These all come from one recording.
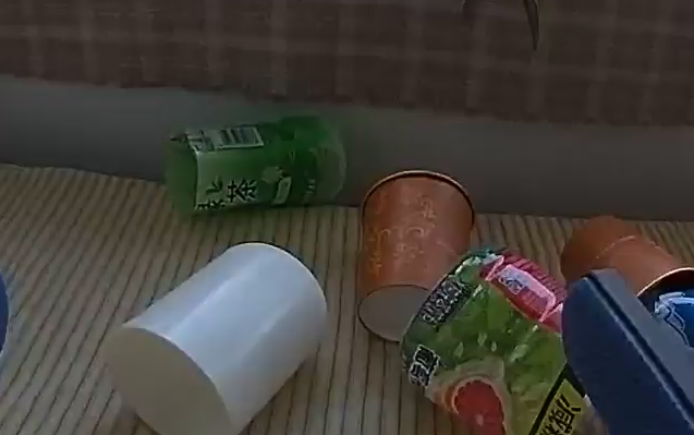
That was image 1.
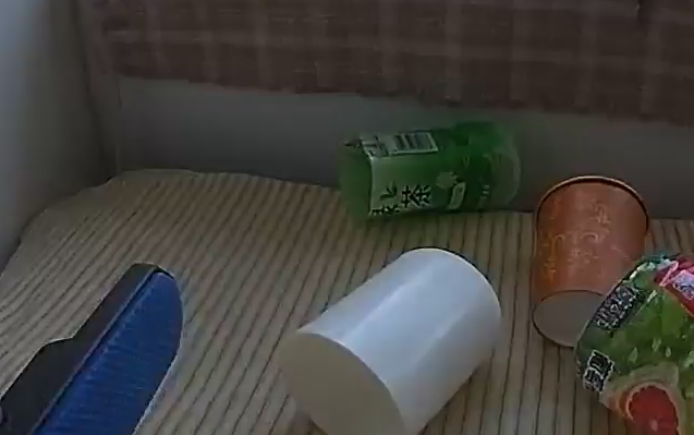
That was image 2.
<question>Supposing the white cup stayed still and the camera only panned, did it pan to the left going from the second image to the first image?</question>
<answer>no</answer>
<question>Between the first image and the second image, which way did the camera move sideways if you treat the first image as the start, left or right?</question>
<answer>left</answer>
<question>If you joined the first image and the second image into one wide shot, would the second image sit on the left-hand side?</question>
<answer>yes</answer>
